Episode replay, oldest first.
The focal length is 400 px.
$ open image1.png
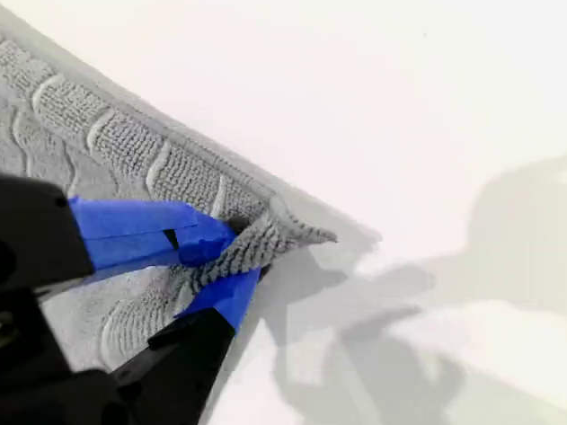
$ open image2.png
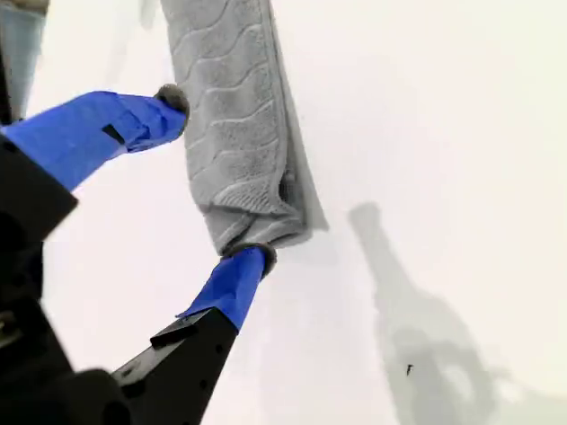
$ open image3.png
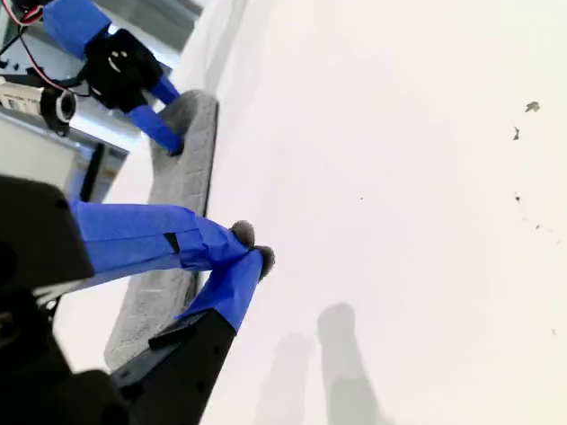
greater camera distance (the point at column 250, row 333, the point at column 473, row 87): the point at column 250, row 333
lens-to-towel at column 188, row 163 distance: 0.353 m
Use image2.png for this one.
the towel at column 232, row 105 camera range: 0.249 m
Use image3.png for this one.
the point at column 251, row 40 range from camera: 0.336 m
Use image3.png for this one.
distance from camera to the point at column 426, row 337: 0.116 m
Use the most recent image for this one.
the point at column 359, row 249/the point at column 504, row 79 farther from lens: the point at column 359, row 249
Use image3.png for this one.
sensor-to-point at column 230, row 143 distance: 0.297 m
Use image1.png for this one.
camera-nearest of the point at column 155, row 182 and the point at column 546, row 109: the point at column 546, row 109
